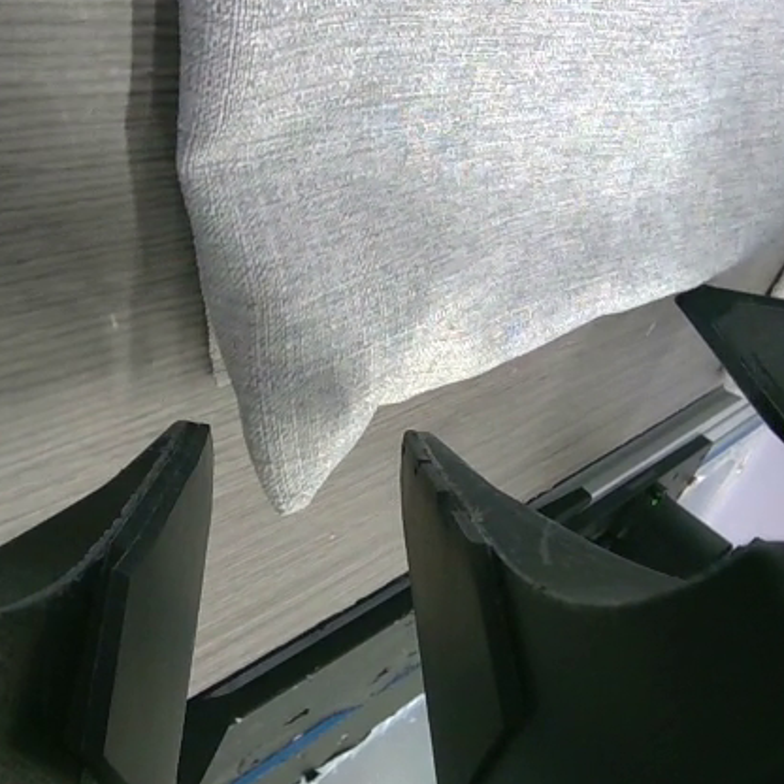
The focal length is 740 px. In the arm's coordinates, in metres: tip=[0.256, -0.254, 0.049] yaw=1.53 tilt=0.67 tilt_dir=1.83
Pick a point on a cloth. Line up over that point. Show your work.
Cloth: at (489, 119)
Going straight down, the gripper lands at: (290, 422)
Error right in the image ~ 0.078 m
Error up in the image ~ 0.037 m
Image right, in the arm's axes = (cos(yaw), sin(yaw)) = (cos(1.53), sin(1.53)) = (0.041, 0.999)
Image up, in the arm's axes = (-sin(yaw), cos(yaw)) = (-0.999, 0.041)
Move = error right * image right + error up * image up = 0.078 * (0.041, 0.999) + 0.037 * (-0.999, 0.041) = (-0.034, 0.079) m
New position = tip + move = (0.256, -0.254) + (-0.034, 0.079) = (0.222, -0.175) m
Distance to move = sqrt((-0.034)**2 + 0.079**2) = 0.086 m
Already lined up (within 0.02 m)? 0.086 >= 0.02, so no
